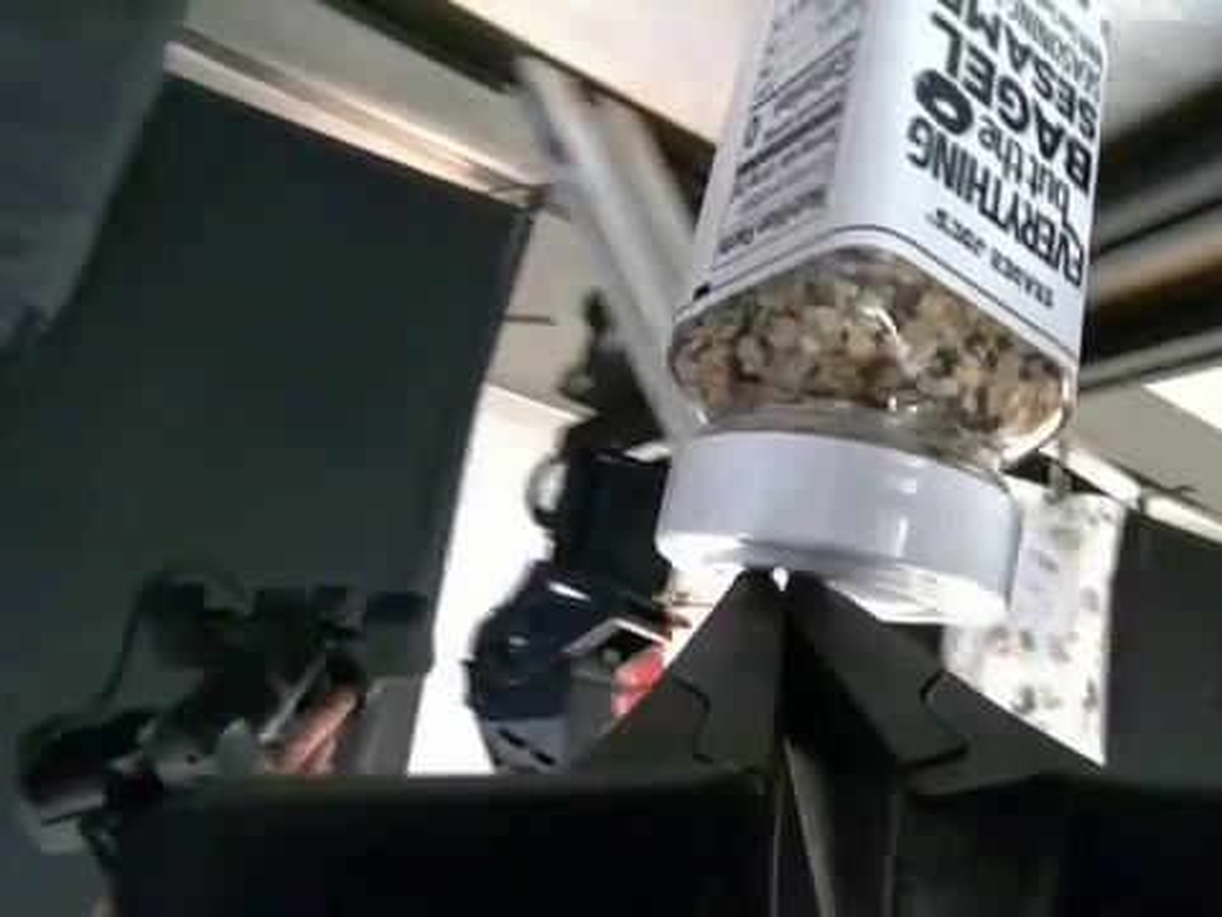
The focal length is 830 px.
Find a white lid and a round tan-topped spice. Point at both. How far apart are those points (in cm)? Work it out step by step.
White lid: pixel (859, 513), depth ≈ 9.4 cm
Round tan-topped spice: pixel (849, 342), depth ≈ 9.7 cm
Gap across the image ≈ 2.0 cm
Depth gap = 9.7 - 9.4 = 0.3 cm
Straight-line distance = sqrt(gap across the image^2 + depth gap^2) = sqrt(2.0^2 + 0.3^2) = 2.0 cm
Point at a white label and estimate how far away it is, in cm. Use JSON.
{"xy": [910, 143], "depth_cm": 9.8}
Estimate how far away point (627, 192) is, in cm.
20.6
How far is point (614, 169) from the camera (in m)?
0.200
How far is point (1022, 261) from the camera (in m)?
0.102
